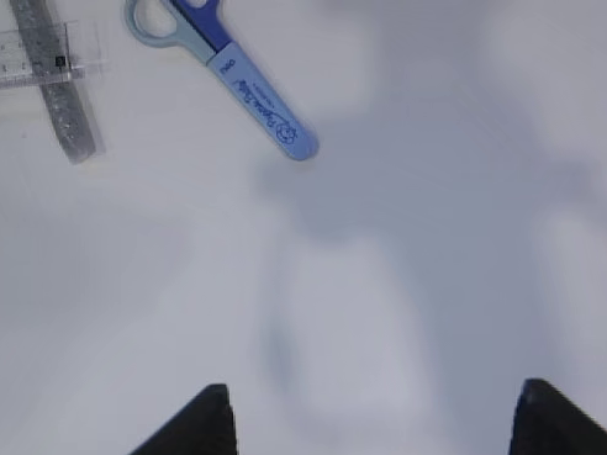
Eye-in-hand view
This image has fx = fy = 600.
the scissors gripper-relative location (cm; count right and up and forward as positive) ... [-8.3, 5.5, 23.7]
